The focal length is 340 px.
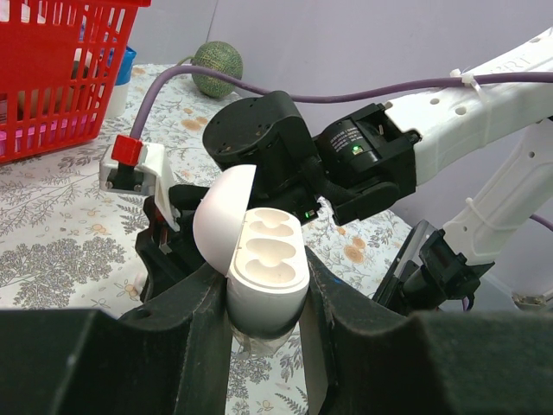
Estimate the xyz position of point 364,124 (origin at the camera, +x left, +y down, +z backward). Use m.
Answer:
(-0.079, -0.072, -0.284)

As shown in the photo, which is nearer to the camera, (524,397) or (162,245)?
(524,397)

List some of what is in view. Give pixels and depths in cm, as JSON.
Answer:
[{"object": "charging case", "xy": [263, 260], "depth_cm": 10.4}]

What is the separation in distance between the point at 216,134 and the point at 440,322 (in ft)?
0.726

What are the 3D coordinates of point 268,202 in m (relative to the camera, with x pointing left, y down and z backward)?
(0.001, -0.006, -0.269)

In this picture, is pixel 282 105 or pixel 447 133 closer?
pixel 282 105

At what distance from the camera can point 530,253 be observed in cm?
69.8

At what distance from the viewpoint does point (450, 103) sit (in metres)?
0.265

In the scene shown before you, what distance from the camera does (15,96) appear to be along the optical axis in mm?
372

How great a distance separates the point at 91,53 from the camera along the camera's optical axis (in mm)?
412

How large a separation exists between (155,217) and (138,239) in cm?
2.2

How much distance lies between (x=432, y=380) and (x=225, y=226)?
0.258 ft

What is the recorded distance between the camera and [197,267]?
11.06 inches

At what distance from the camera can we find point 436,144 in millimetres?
265

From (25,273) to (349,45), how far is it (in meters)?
0.726

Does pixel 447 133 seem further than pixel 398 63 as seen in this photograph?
No

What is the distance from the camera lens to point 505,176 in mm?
390

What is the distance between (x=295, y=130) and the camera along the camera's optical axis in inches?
9.13
